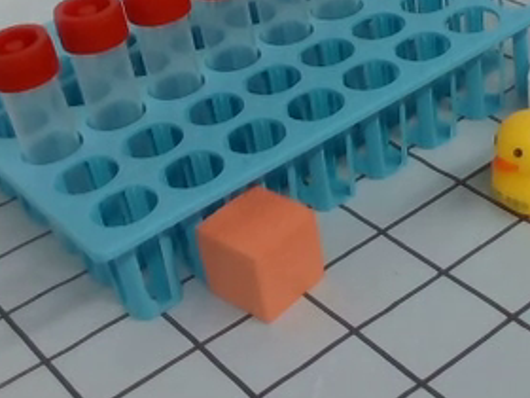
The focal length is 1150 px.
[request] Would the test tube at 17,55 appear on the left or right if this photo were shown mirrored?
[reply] Right.
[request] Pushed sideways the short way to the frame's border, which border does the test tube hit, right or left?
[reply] Left.
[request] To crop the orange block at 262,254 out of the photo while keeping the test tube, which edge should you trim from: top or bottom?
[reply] Bottom.
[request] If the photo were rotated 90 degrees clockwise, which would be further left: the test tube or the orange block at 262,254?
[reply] The orange block.
